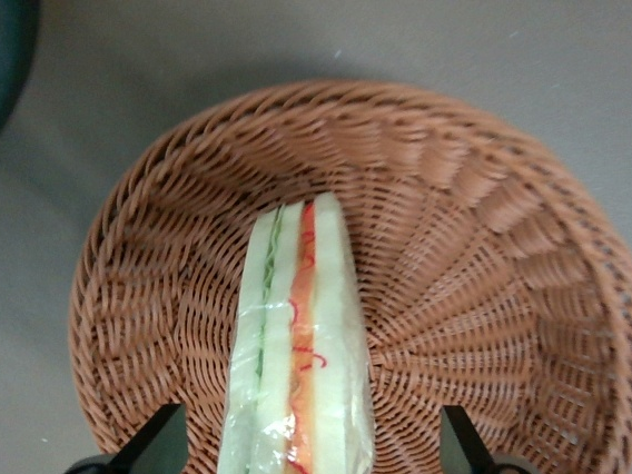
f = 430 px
(1) For this frame, decide whether the end effector is aligned with the sandwich at pixel x=296, y=366 to within 0.04 m. Yes or no?
Solution: yes
(2) Along the approach axis only, how far from the fingertips to the sandwich at pixel x=296, y=366, in m? No need to be exact.
Solution: 0.01 m
